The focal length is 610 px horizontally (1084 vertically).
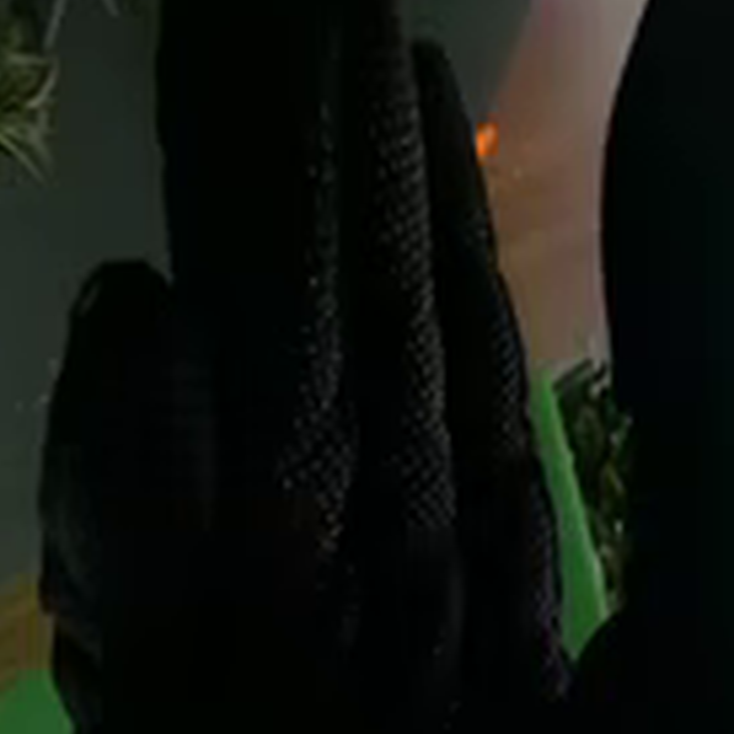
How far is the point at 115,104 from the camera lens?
0.521 ft

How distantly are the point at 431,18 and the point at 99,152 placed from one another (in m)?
0.100

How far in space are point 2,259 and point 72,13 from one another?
5.6cm

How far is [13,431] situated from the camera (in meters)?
0.220

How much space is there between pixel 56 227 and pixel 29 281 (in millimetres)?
16

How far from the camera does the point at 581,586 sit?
1285mm

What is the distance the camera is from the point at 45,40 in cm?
13.3

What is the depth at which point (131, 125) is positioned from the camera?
0.165 metres

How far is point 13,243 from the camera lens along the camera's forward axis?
17.0 cm

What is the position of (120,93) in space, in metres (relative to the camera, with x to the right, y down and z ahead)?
(-0.063, -0.039, 0.157)

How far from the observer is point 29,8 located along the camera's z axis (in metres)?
0.129

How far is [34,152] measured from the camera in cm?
13.0

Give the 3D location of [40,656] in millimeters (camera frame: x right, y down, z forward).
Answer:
(-205, 102, 371)

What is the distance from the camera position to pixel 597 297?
45.8 centimetres

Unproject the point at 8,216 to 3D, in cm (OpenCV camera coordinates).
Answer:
(-9.7, -2.3, 16.4)
